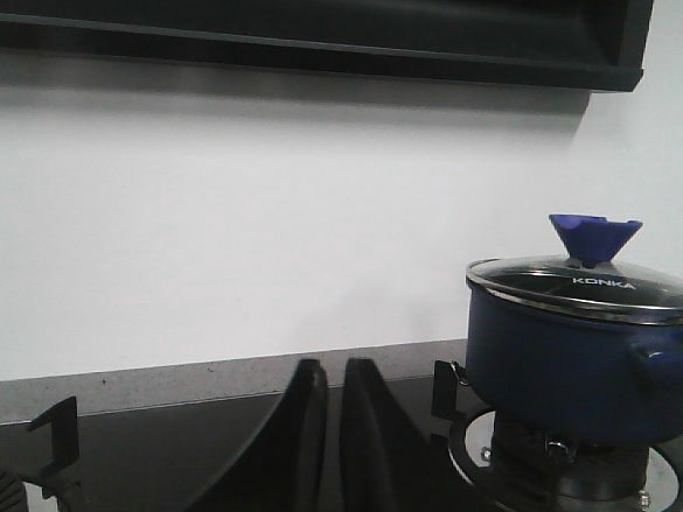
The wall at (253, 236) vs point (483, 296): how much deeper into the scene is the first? ~19.5 centimetres
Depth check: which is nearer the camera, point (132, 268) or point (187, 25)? Point (187, 25)
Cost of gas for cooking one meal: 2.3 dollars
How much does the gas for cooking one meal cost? 2.3 dollars
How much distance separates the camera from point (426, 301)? ~69.6 centimetres
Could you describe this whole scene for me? A dark blue pot with a glass lid sits on a stove burner at the right, against a plain white wall. A speckled grey ledge runs behind the black stove surface, and a dark overhang crosses the top. Two dark, blurry gripper fingers reach in from the bottom.
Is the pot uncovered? No, it has a lid.
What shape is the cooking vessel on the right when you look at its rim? It is round.
